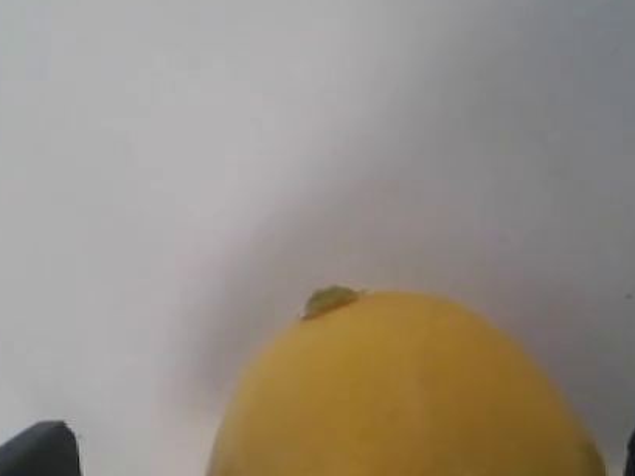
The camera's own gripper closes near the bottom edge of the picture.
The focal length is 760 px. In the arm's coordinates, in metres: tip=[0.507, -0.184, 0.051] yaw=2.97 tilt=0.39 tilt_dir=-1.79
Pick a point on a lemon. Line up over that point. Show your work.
Lemon: at (412, 475)
Going straight down, the gripper lands at: (357, 472)
Error right in the image ≈ 0.005 m
Error up in the image ≈ 0.008 m
Image right, in the arm's axes = (cos(yaw), sin(yaw)) = (cos(2.97), sin(2.97)) = (-0.985, 0.171)
Image up, in the arm's axes = (-sin(yaw), cos(yaw)) = (-0.171, -0.985)
Move = error right × image right + error up × image up = 0.005 × (-0.985, 0.171) + 0.008 × (-0.171, -0.985) = (-0.006, -0.007) m
Target = tip + move = (0.507, -0.184) + (-0.006, -0.007) = (0.501, -0.191) m
Length of the move = √((-0.006)² + (-0.007)²) = 0.009 m
Lined up before moving (within 0.02 m)? 0.009 < 0.02, so yes
